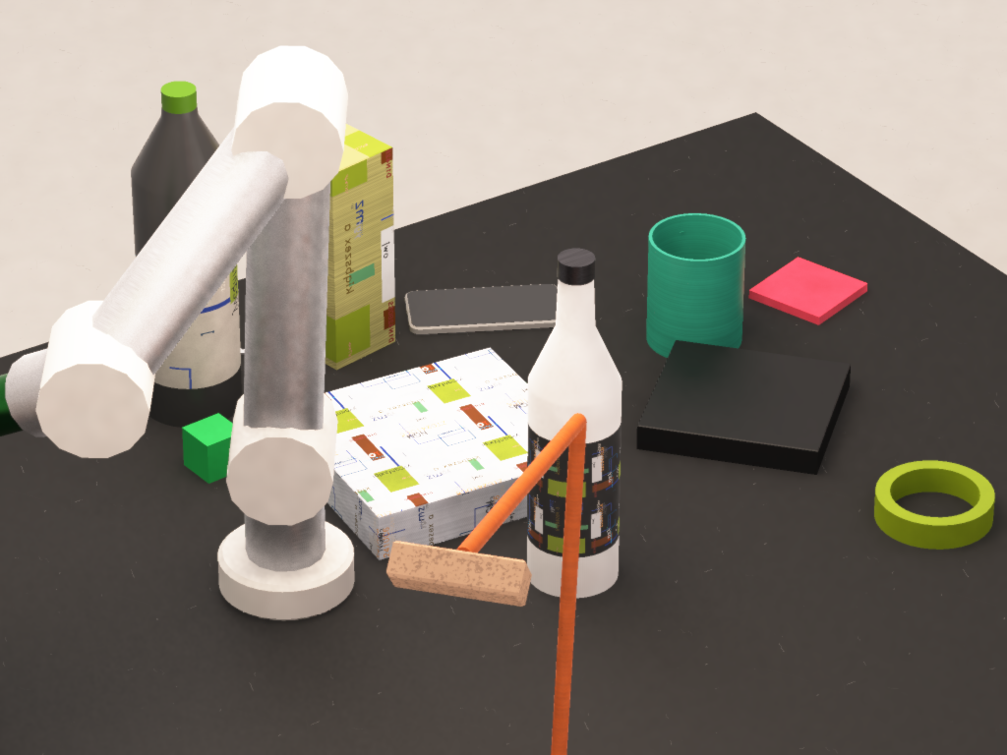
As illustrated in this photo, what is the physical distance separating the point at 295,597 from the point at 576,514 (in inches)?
15.89

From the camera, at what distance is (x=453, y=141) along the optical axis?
18.674 feet

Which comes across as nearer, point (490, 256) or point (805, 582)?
point (805, 582)

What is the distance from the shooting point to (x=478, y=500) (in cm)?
347.5

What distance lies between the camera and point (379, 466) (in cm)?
349.6

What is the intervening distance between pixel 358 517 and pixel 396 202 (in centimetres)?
210.4

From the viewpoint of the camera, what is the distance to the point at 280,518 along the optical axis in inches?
131.29

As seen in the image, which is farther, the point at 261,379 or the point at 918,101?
the point at 918,101

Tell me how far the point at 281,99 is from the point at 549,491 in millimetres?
426

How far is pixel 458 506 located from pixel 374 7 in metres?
2.658

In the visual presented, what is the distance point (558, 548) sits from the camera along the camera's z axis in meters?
3.384

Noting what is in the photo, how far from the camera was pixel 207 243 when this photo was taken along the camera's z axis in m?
3.146

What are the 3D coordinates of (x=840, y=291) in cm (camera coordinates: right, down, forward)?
(31.0, -7.9, 381.6)

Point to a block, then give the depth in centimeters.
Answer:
(207, 447), 353.5 centimeters

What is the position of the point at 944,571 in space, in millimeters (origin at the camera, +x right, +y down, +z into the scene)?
(366, 161, 3442)

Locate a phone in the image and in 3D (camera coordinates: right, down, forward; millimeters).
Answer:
(482, 309), at (-19, -62, 3789)

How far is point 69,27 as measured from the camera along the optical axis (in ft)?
19.639

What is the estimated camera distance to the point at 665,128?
5.724 m
